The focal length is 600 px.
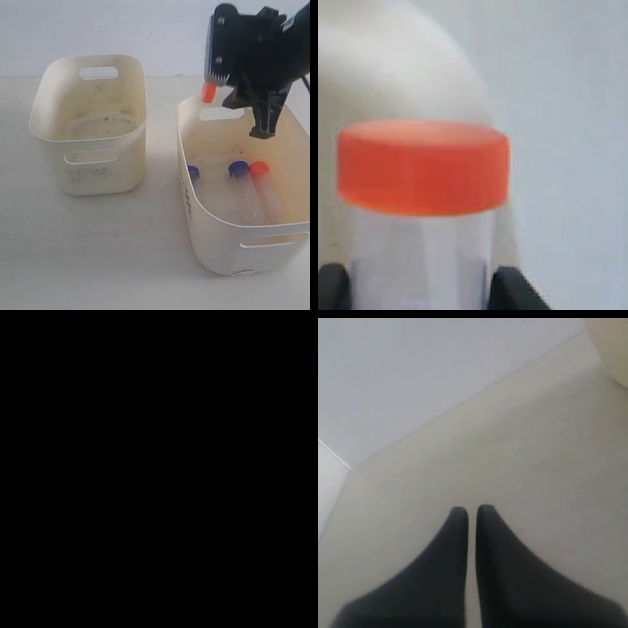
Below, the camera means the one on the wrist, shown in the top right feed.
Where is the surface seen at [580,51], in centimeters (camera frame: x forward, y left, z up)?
(38.4, -6.7, 6.5)

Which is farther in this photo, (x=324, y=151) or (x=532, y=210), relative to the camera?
(x=532, y=210)

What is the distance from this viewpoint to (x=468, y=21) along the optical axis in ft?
1.094

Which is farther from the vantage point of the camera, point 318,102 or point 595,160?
point 595,160

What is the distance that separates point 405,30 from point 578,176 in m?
0.228

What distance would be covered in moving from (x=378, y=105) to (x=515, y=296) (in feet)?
0.443

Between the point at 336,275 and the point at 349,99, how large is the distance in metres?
0.136

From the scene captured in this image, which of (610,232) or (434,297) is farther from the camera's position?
(610,232)

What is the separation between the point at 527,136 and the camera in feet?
1.183

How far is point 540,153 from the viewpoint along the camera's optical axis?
1.203ft

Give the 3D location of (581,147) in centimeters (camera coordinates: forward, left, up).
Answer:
(38.7, -6.8, 0.5)

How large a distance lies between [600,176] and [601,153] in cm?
1.5

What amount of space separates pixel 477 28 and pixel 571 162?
106mm

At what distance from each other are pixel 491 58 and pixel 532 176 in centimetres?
7.5

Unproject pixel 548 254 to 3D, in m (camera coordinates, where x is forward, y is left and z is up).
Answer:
(0.376, -0.046, -0.062)

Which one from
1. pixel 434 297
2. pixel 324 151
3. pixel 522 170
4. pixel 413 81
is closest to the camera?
pixel 434 297

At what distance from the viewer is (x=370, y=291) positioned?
103 mm

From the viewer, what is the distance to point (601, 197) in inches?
15.78

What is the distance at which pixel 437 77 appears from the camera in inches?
7.71

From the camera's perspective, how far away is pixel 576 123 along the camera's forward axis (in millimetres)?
383

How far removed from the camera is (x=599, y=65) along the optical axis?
15.52 inches

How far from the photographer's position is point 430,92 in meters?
0.201

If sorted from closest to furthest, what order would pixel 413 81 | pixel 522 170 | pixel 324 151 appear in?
pixel 413 81 < pixel 324 151 < pixel 522 170
